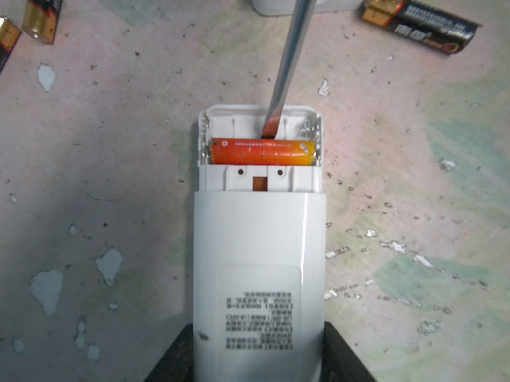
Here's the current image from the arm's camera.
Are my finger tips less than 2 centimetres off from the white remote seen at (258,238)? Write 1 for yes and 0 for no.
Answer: 0
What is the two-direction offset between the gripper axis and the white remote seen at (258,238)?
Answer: 0.2 centimetres right, then 4.1 centimetres up
